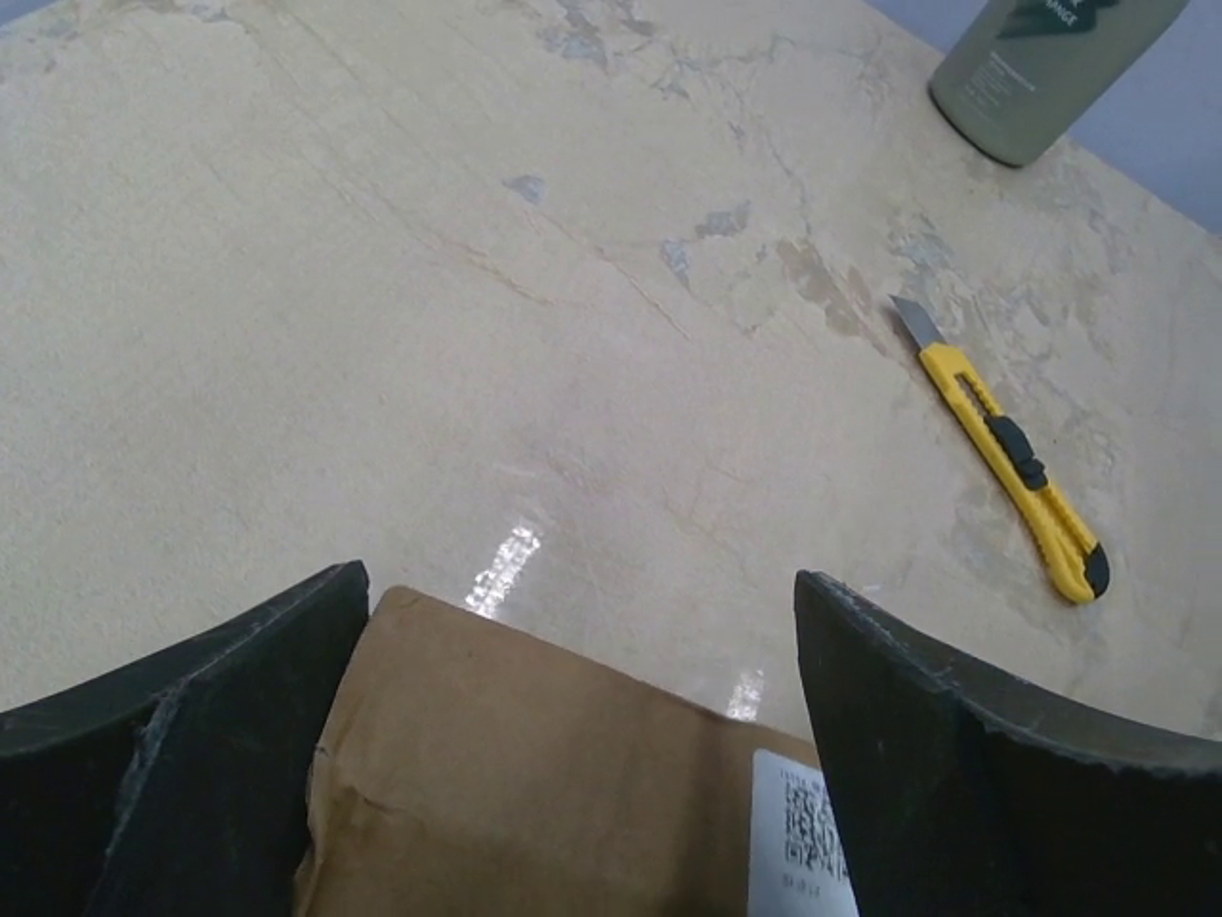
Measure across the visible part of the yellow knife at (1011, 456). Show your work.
True size ≈ 15.0 cm
Edges: (921, 306), (1097, 597)
Apparent size = √((1097 - 921)² + (597 - 306)²) = 340 px
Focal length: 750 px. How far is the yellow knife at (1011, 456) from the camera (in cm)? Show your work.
Distance = focal length × true size / apparent size = 750 × 15.0 / 340 = 33.1 cm
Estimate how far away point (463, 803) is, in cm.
12.9
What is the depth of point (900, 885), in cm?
9.5
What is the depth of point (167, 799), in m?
0.080
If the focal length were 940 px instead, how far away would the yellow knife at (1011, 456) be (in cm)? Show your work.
Distance = focal length × true size / apparent size = 940 × 15.0 / 340 = 41.5 cm
